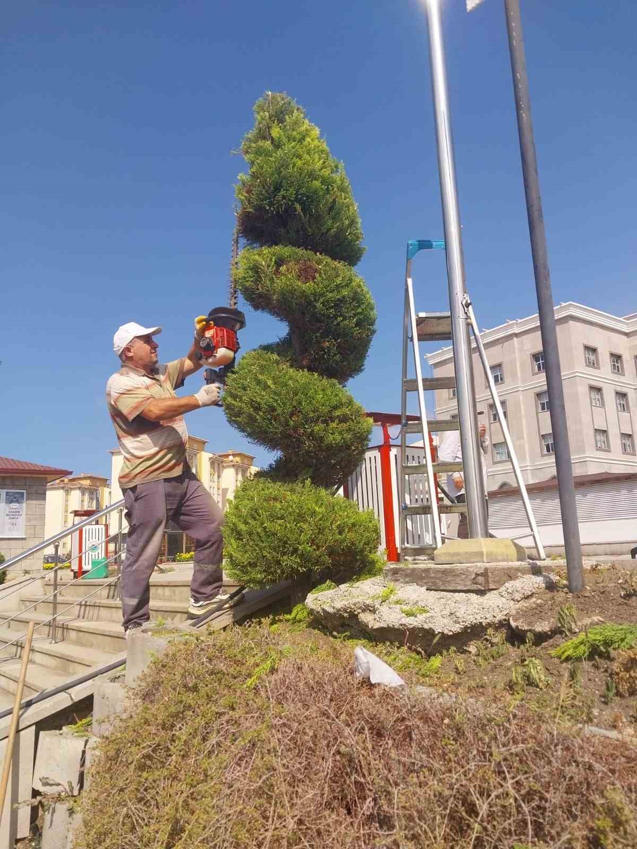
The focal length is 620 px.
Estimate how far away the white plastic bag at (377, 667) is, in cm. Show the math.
Edge pixels: (354, 651), (405, 685)
Actual size: about 27.0 cm
Size in the image = sqrt((405 - 354)^2 + (685 - 651)^2) = 61 px
Depth = focal length * actual size / size in the image = 620 * 27.0 / 61 = 274.4 cm
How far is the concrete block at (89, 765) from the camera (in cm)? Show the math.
Edge pixels: (95, 736), (83, 789)
Actual size: about 30.7 cm
Size in the image = sqrt((95 - 83)^2 + (789 - 736)^2) = 54 px
Depth = focal length * actual size / size in the image = 620 * 30.7 / 54 = 352.5 cm
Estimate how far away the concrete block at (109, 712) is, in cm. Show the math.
Edge pixels: (104, 680), (100, 737)
Actual size: about 36.1 cm
Size in the image = sqrt((104 - 100)^2 + (737 - 680)^2) = 57 px
Depth = focal length * actual size / size in the image = 620 * 36.1 / 57 = 392.7 cm
